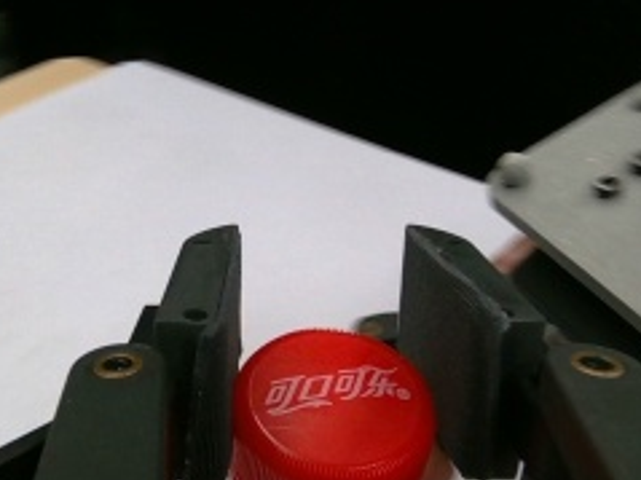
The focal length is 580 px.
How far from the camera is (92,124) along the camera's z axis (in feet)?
1.670

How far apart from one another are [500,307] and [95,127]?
0.493 m

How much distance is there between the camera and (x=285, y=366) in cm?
9.7

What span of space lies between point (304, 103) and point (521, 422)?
1057mm

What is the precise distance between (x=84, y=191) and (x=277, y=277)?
16.9 cm

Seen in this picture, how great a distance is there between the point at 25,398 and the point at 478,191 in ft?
1.230

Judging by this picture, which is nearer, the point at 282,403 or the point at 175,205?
the point at 282,403

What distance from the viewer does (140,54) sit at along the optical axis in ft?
4.223

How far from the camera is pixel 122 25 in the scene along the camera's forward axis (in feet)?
4.178

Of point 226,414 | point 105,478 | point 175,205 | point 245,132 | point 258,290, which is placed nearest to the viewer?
point 105,478

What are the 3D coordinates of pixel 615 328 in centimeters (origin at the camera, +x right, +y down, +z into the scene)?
(5.1, 1.6, 10.4)

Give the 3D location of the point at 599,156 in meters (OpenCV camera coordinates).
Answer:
(0.047, -0.014, 0.104)

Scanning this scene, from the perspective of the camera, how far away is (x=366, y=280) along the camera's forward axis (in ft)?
1.306

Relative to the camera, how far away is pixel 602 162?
10.3cm

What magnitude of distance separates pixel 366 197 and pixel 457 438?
39.5 cm

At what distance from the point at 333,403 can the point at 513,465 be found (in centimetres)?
2.8

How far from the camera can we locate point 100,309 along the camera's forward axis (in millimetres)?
348

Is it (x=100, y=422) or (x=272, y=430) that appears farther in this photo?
(x=272, y=430)

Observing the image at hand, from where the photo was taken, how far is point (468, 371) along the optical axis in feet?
0.270

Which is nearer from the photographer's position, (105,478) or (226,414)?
(105,478)

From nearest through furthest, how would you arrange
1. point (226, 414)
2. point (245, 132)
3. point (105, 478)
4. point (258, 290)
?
point (105, 478) < point (226, 414) < point (258, 290) < point (245, 132)

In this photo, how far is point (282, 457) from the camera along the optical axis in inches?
3.31

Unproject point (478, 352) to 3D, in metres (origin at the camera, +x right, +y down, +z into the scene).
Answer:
(0.021, 0.015, 0.079)
